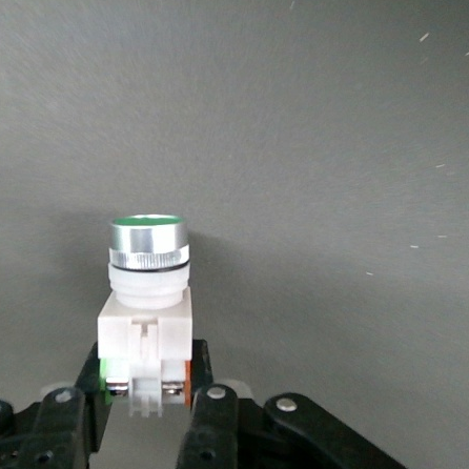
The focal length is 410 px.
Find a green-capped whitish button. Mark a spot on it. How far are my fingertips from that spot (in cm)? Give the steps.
Where the fingertips would meet: pixel (151, 382), depth ≈ 16.4 cm
Green-capped whitish button: pixel (148, 242), depth ≈ 13.5 cm
Forward = object depth - fingertip depth = 13.5 - 16.4 = -2.9 cm
Right of the fingertips ≈ 0.1 cm
Down from the fingertips ≈ -5.8 cm
Distance = √(forward² + right² + down²) = √((-2.9)² + 0.1² + (-5.8)²) = 6.5 cm
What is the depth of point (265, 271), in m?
0.194
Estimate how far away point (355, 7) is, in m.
0.179
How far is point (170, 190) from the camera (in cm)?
18.7
